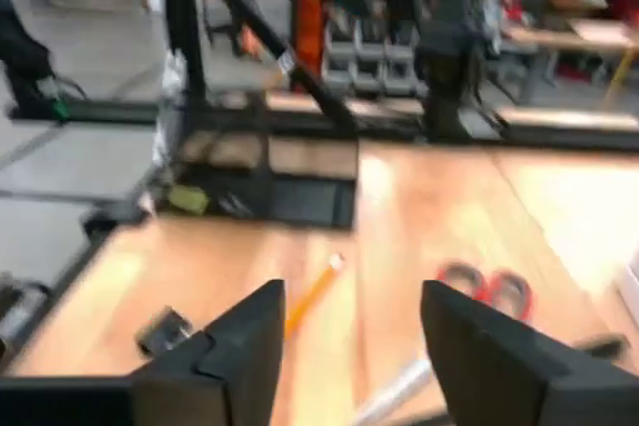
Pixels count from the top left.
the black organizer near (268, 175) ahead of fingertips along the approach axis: 14.2 in
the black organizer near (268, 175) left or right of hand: left
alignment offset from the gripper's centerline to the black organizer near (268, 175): left by 2.5 in and down by 2.1 in
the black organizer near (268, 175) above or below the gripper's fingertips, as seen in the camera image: above
